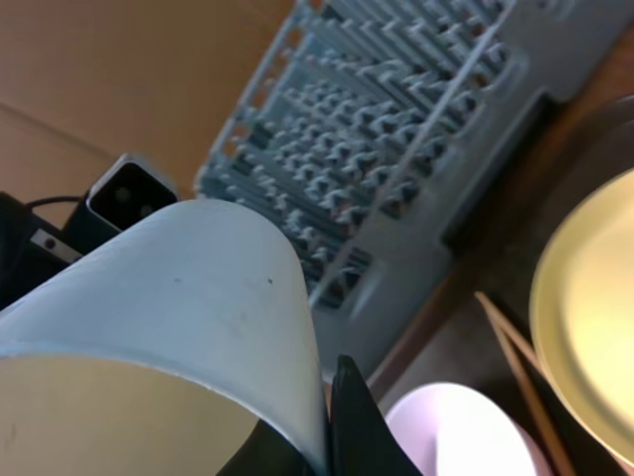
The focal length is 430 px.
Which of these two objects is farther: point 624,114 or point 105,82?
point 105,82

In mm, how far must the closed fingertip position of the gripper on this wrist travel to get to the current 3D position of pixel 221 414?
32

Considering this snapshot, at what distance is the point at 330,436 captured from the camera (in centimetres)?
6.7

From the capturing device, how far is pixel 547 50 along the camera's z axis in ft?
1.060

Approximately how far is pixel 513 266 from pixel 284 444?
1.010 ft

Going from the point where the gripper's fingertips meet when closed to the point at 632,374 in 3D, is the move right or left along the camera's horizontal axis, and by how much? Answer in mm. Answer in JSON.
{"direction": "right", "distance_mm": 180}

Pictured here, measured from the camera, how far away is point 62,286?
7.5cm

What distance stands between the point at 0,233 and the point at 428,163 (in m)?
0.283

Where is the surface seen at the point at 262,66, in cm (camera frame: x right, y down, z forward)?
(-9.2, -28.6, 71.4)

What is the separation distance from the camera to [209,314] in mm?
71

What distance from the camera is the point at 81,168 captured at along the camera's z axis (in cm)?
84.6

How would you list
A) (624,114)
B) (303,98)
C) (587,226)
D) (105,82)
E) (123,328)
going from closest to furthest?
(123,328), (587,226), (624,114), (303,98), (105,82)

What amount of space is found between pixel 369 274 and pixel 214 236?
0.266 m

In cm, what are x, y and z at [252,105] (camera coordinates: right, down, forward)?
(-11.1, -23.0, 74.1)

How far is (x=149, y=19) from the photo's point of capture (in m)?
0.760

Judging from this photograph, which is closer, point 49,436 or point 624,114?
point 49,436

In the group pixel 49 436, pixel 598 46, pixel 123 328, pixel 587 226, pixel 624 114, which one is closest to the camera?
pixel 123 328

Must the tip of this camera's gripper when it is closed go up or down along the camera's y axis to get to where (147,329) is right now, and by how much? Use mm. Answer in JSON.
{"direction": "up", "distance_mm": 21}

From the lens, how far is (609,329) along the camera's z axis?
0.850 feet

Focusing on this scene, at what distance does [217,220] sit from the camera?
4.61 inches

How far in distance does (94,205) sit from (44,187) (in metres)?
0.709

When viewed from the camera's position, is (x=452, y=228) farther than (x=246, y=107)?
No

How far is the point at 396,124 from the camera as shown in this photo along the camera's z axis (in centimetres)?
49.9

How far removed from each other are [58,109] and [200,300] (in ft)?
2.903

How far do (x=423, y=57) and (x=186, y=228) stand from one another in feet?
1.521

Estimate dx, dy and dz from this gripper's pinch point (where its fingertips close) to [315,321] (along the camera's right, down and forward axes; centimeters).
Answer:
(-0.2, 3.5, 26.1)

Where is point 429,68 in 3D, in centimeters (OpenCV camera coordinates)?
(12.8, -19.2, 48.3)
